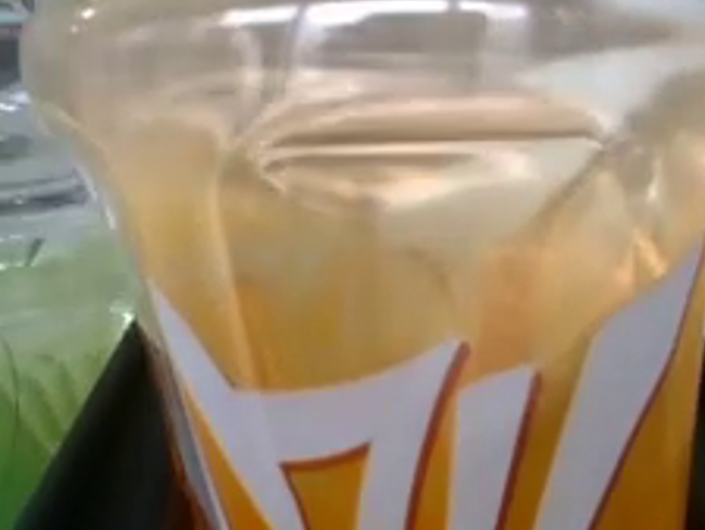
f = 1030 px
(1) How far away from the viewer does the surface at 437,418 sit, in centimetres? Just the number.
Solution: 8
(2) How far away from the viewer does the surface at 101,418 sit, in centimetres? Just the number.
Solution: 10
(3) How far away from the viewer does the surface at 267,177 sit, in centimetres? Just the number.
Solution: 8
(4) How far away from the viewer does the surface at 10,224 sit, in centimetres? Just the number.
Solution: 12
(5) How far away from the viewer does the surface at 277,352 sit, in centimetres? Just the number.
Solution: 8
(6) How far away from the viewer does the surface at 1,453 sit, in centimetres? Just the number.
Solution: 13
